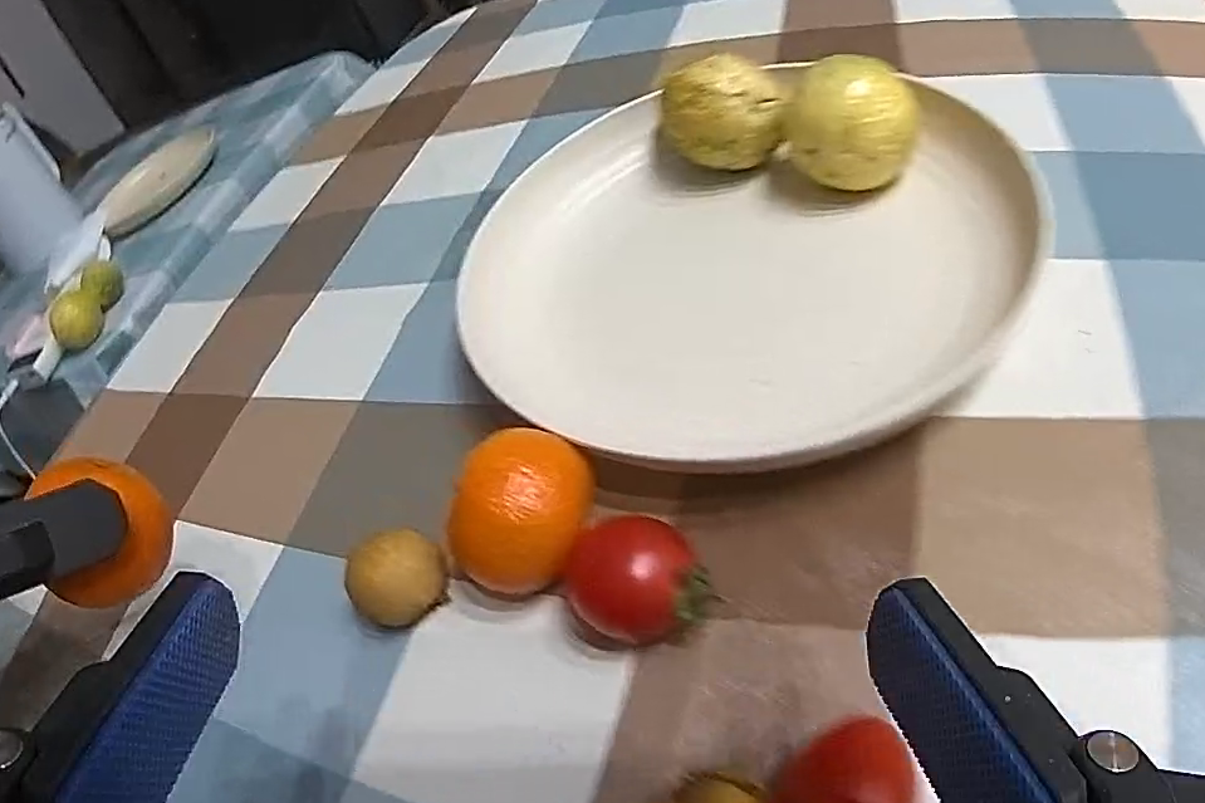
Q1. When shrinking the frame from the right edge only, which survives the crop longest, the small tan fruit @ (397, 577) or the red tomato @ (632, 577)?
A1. the small tan fruit

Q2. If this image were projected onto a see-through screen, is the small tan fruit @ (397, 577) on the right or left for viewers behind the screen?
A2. right

